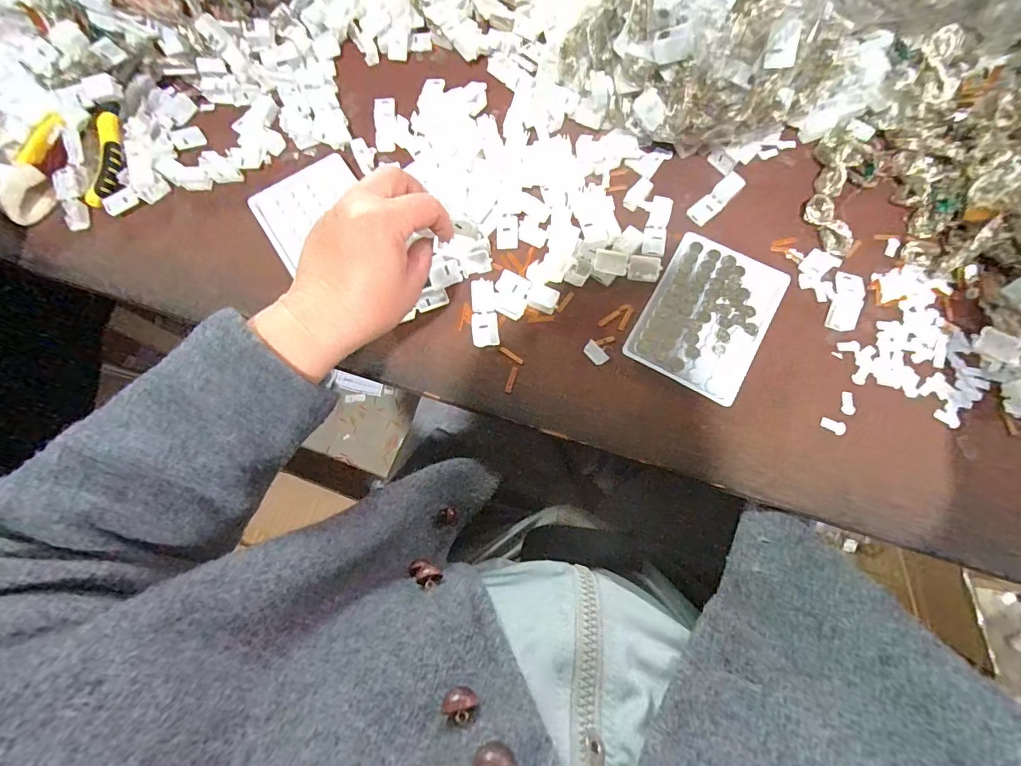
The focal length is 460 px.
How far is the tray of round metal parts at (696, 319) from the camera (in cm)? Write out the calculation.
Edge pixels: (739, 253), (675, 381)
Real span ~ 11.9 cm
Span in pixels = sqrt((739 - 675)**2 + (381 - 253)**2) = 143 px
Distance from the camera = focal length * real span / span in pixels = 460 * 11.9 / 143 = 38.3 cm
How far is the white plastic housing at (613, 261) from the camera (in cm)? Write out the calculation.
Edge pixels: (593, 258), (628, 266)
Real span ~ 3.0 cm
Span in pixels = sqrt((628 - 593)**2 + (266 - 258)**2) = 36 px
Distance from the camera = focal length * real span / span in pixels = 460 * 3.0 / 36 = 38.3 cm
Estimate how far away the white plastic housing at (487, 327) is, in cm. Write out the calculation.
Edge pixels: (485, 312), (485, 347)
Real span ~ 3.0 cm
Span in pixels = 347 - 312 = 35 px
Distance from the camera = focal length * real span / span in pixels = 460 * 3.0 / 35 = 39.4 cm
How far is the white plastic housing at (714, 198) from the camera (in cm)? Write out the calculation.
Edge pixels: (691, 222), (742, 177)
Real span ~ 6.0 cm
Span in pixels = sqrt((742 - 691)**2 + (222 - 177)**2) = 68 px
Distance from the camera = focal length * real span / span in pixels = 460 * 6.0 / 68 = 40.6 cm
